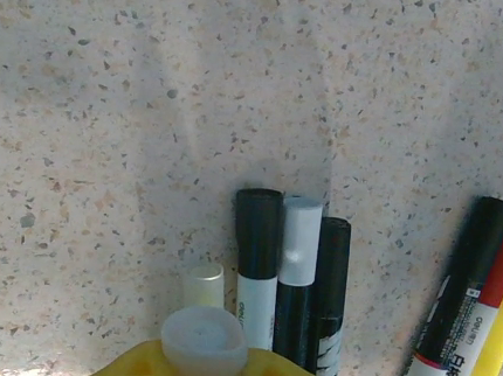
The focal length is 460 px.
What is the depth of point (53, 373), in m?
0.164
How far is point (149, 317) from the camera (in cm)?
17.1
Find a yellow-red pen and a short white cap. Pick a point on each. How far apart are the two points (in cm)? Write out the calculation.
Yellow-red pen: at (493, 339), depth ≈ 22.1 cm
Short white cap: at (204, 284), depth ≈ 16.1 cm
Gap across the image ≈ 14.7 cm
Depth gap = 22.1 − 16.1 = 6.0 cm
Total distance = √(gap across the image² + depth gap²) = √(14.7² + 6.0²) = 15.9 cm
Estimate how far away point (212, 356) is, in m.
0.081
